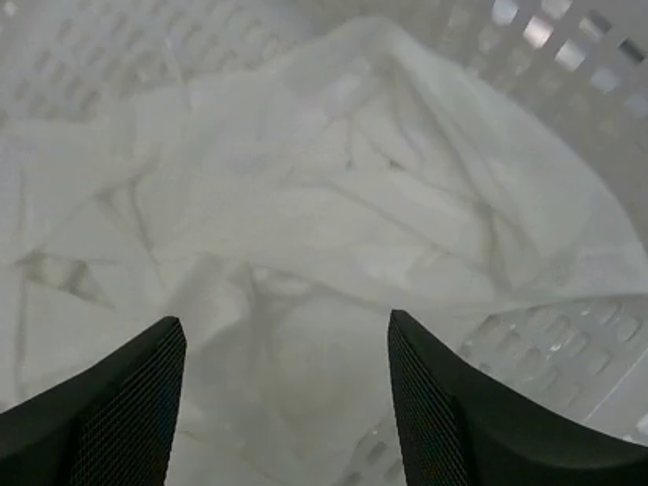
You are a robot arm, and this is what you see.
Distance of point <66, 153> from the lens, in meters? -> Depth: 0.267 meters.
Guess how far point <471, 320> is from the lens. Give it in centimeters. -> Around 24.1 centimeters.
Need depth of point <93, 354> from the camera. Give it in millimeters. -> It's about 256 millimeters away.
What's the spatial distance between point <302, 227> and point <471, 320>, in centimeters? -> 7.6 centimeters or so.
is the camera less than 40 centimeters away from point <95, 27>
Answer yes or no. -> yes
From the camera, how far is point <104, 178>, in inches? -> 10.4 inches from the camera.
